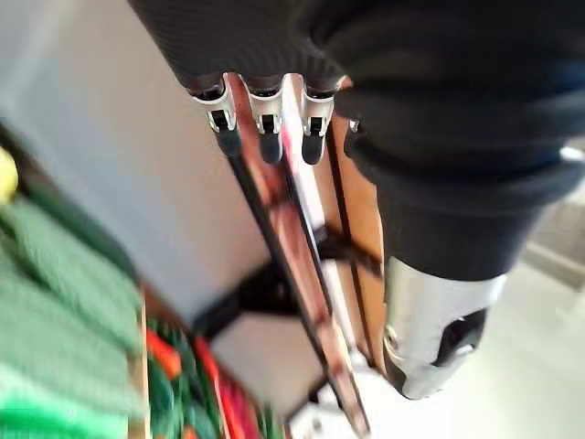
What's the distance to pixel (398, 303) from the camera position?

Roughly 8.1 centimetres.

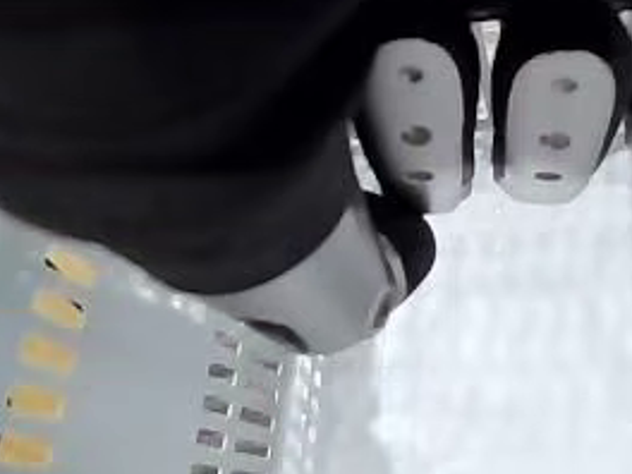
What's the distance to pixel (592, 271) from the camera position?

Roughly 35.7 centimetres.

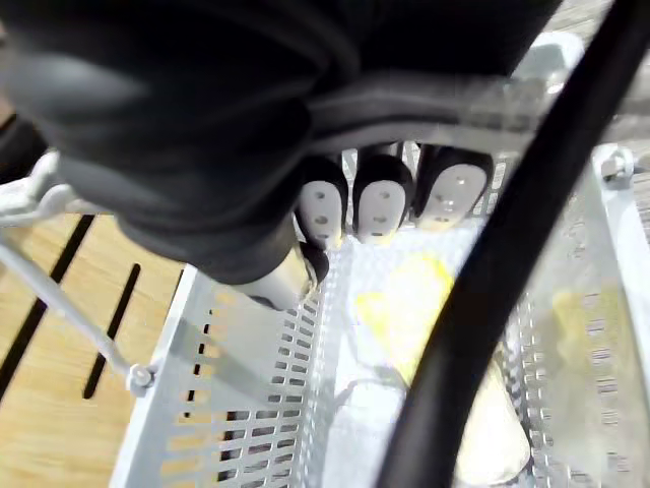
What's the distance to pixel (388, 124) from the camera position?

Roughly 7.1 centimetres.

